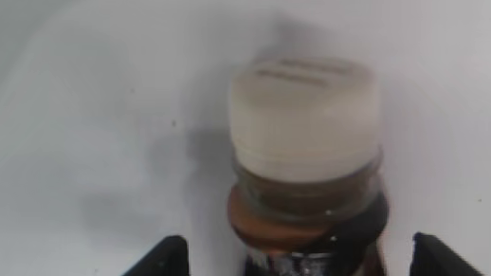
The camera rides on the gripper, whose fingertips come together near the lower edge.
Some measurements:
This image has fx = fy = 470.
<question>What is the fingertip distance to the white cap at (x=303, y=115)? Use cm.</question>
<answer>5.2 cm away.</answer>
